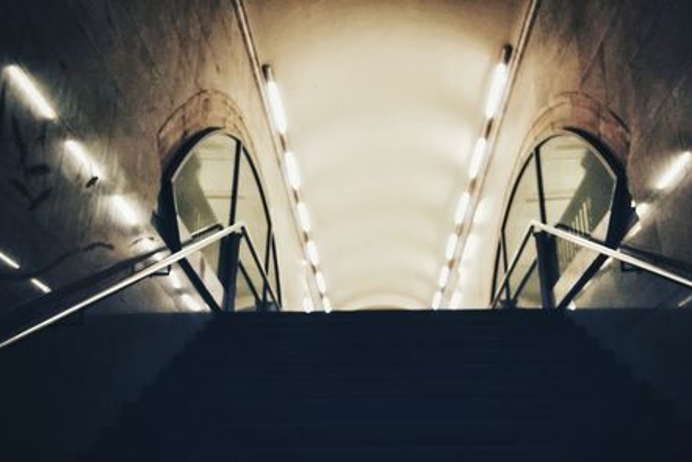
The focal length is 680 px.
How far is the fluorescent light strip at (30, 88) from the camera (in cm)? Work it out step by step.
Endpoints: (9, 64), (52, 120)
Real size ≈ 29.7 cm
Apparent size = √((52 − 9)² + (120 − 64)²) = 71 px
Distance = focal length × real size / apparent size = 680 × 29.7 / 71 = 284.5 cm
